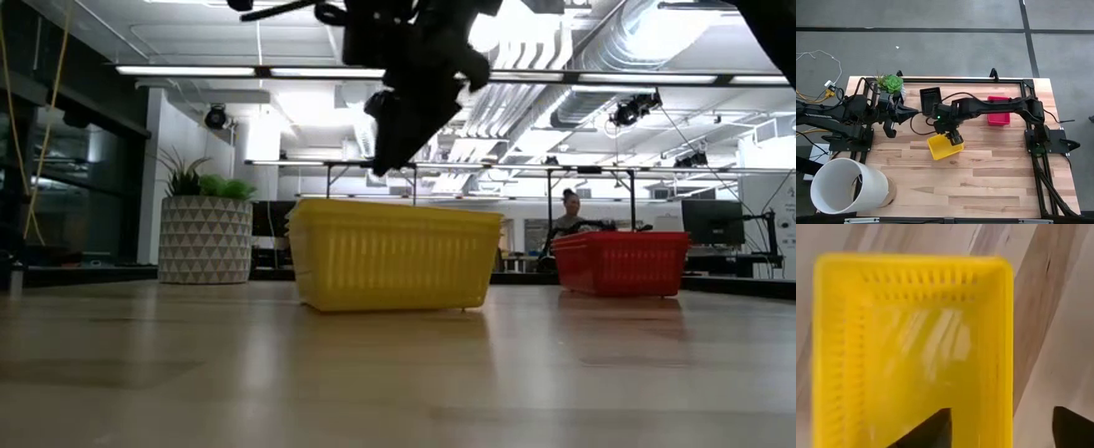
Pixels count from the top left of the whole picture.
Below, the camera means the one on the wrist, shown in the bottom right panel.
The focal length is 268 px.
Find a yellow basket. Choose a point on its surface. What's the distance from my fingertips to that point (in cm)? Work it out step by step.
Where the fingertips would meet: at (1004, 418), depth ~ 10.9 cm
Yellow basket: at (909, 347), depth ~ 21.9 cm
Ahead = object depth - fingertip depth = 21.9 - 10.9 = 11.0 cm
Right of the fingertips ~ -6.8 cm
Down from the fingertips ~ -3.9 cm
Straight-line distance = sqrt(ahead**2 + right**2 + down**2) = sqrt(11.0**2 + (-6.8)**2 + (-3.9)**2) = 13.5 cm
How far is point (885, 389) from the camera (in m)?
0.217
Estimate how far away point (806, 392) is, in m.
0.215
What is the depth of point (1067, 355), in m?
0.232
